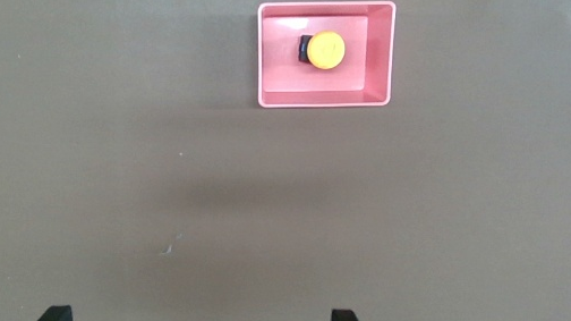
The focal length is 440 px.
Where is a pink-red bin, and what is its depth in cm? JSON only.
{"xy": [376, 62], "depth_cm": 51.0}
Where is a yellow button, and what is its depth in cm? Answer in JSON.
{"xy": [326, 49], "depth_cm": 45.9}
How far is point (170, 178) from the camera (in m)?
0.57
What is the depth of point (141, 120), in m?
0.56
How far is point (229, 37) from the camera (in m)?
0.53
